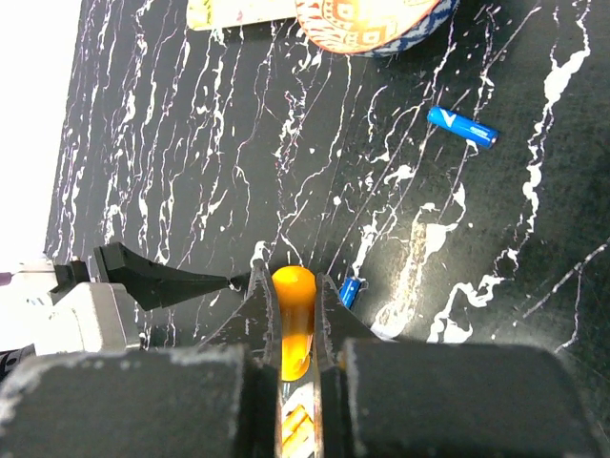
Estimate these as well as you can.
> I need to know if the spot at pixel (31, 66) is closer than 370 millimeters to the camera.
no
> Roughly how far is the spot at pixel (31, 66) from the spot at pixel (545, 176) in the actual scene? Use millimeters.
755 millimeters
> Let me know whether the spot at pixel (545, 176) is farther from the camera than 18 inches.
no
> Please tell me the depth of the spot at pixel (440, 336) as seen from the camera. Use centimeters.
23.3 centimeters
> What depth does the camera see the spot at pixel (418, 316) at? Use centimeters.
24.3 centimeters
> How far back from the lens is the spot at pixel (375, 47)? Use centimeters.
20.4 centimeters
